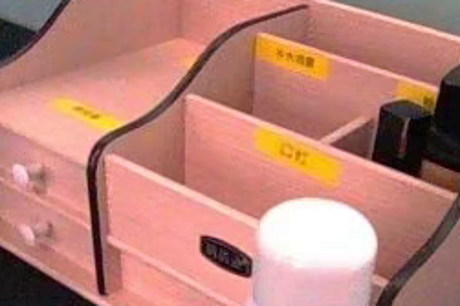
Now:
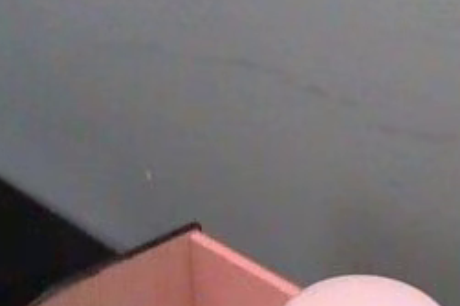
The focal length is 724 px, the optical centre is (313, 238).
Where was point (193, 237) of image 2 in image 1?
out of view
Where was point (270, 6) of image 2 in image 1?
out of view
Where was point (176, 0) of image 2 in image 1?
out of view
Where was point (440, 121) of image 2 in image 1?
out of view
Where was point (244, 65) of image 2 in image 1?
out of view
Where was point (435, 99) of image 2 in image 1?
out of view
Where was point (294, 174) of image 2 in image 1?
out of view
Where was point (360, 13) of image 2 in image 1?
out of view
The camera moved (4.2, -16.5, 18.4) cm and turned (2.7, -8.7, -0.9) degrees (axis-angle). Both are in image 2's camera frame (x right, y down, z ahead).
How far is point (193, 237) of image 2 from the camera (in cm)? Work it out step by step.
Same point in image 1: out of view, so can't triangulate
Depth ≈ 32.1 cm
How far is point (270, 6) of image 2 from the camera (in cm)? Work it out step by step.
Same point in image 1: out of view, so can't triangulate
Depth ≈ 36.3 cm
